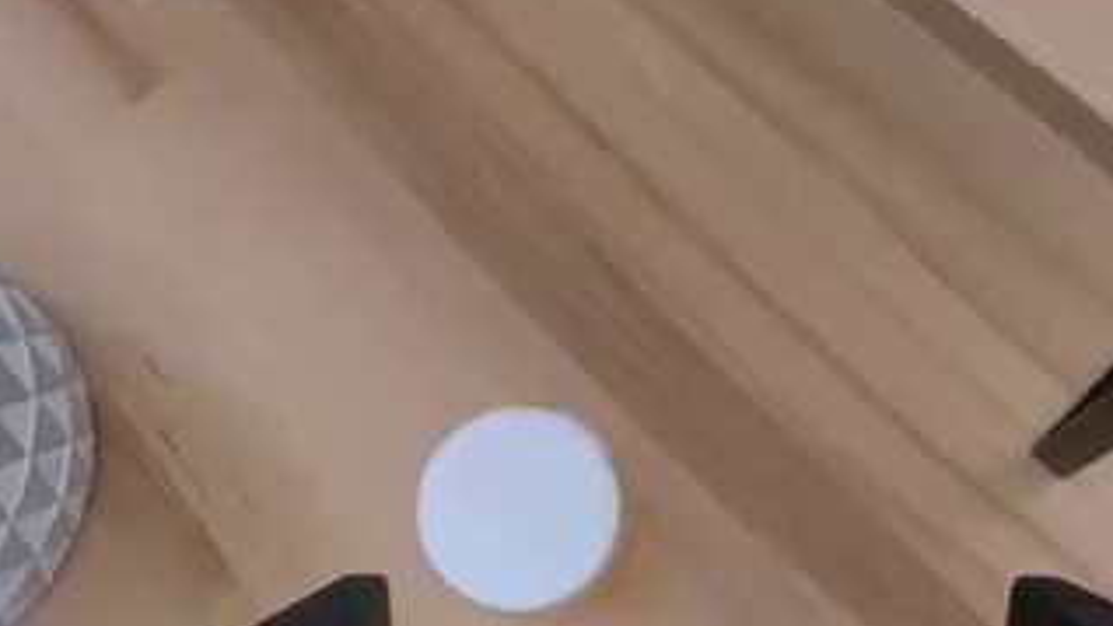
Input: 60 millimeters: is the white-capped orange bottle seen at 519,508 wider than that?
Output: no
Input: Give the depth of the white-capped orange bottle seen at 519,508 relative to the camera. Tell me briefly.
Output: Roughly 248 millimeters.
